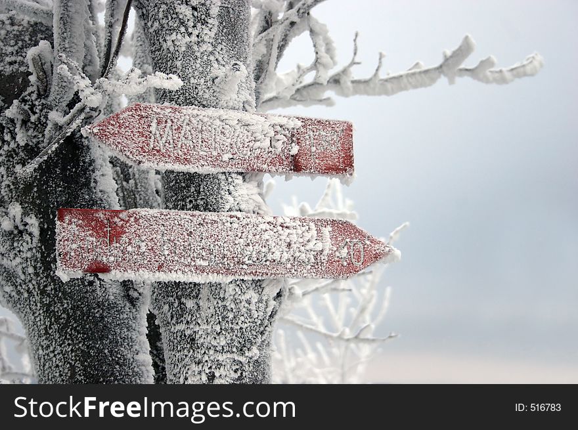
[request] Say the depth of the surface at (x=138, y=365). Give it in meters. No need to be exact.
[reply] 0.99 m, roughly.
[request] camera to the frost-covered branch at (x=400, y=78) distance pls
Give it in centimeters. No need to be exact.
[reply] It's about 125 cm away.
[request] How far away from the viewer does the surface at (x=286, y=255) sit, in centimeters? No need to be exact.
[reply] The camera is 87 cm from the surface at (x=286, y=255).
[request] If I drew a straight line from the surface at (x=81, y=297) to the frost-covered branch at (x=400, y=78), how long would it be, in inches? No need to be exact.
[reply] Close to 25 in.
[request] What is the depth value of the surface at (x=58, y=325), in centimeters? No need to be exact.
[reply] It's roughly 96 cm from the lens.
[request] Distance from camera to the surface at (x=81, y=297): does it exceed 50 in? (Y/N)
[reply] N
